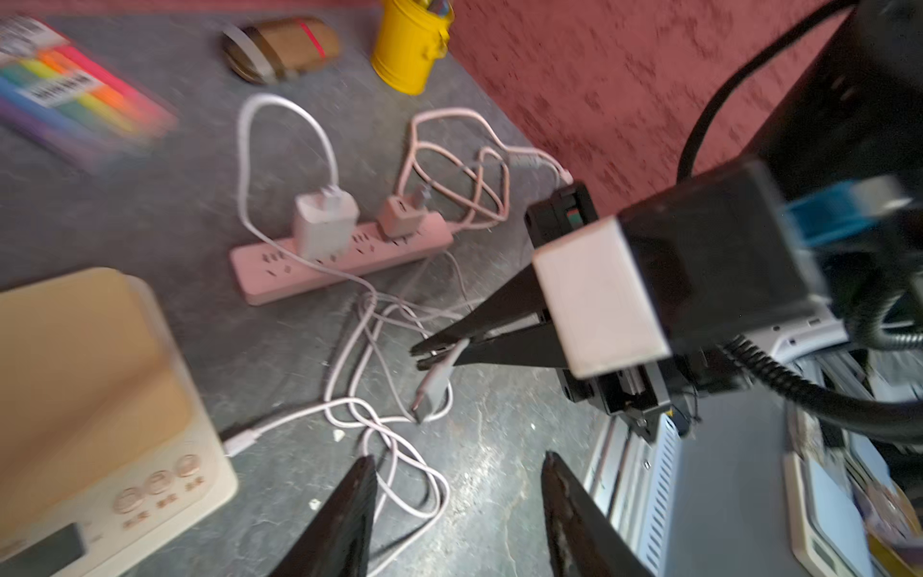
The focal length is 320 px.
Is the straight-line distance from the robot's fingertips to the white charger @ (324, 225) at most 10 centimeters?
no

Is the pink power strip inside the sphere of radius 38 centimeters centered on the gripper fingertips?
yes

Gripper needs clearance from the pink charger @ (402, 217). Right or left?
right

